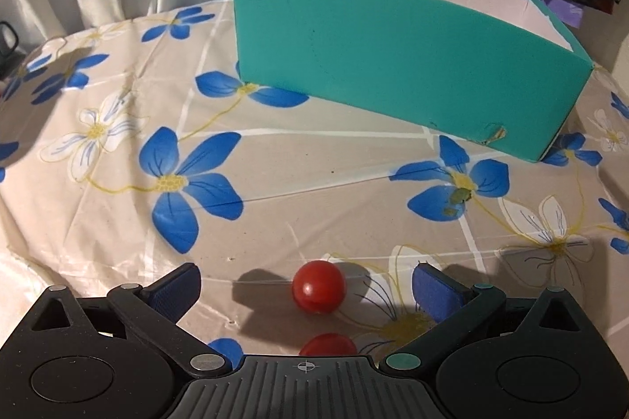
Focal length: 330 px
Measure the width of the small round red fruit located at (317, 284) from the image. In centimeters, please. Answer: about 2.7 centimeters
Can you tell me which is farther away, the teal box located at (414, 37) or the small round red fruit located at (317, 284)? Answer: the teal box
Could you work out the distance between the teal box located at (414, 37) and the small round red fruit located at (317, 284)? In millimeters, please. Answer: about 174 millimeters
